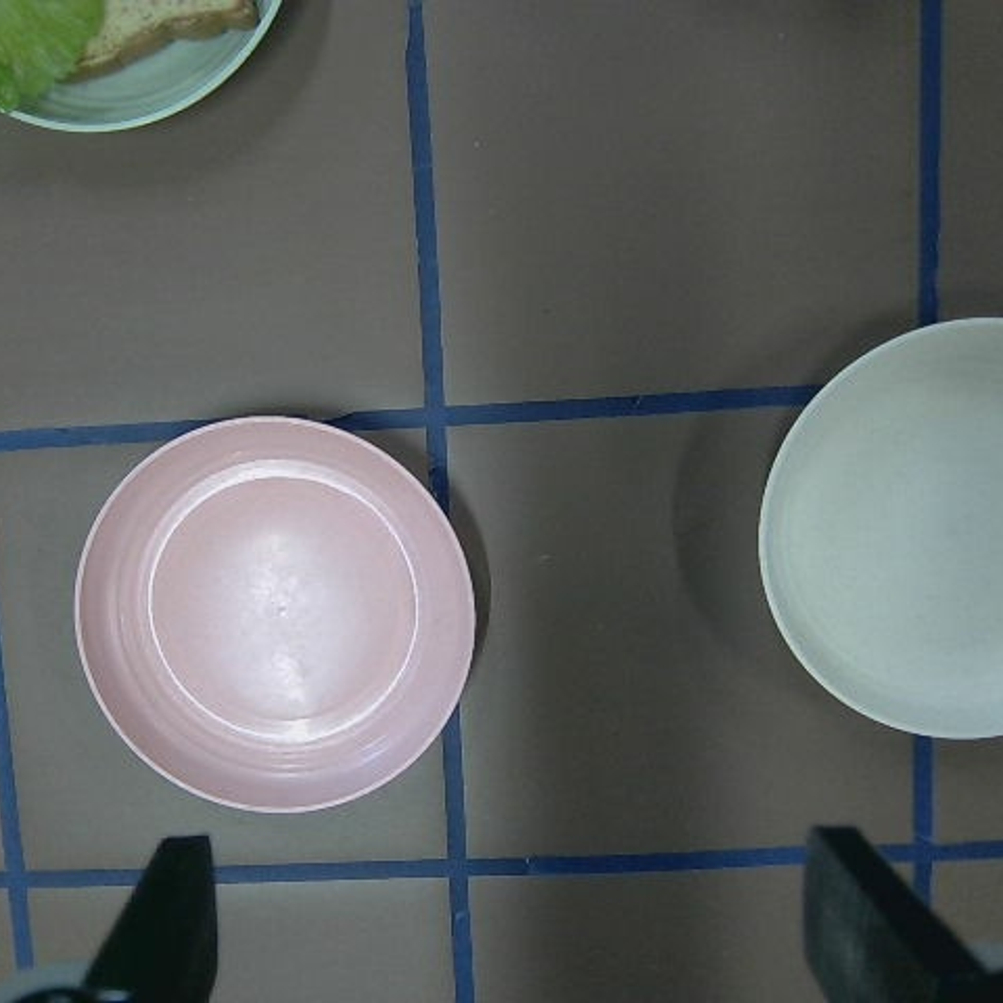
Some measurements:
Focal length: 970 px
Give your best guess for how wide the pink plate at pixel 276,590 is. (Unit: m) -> 0.20
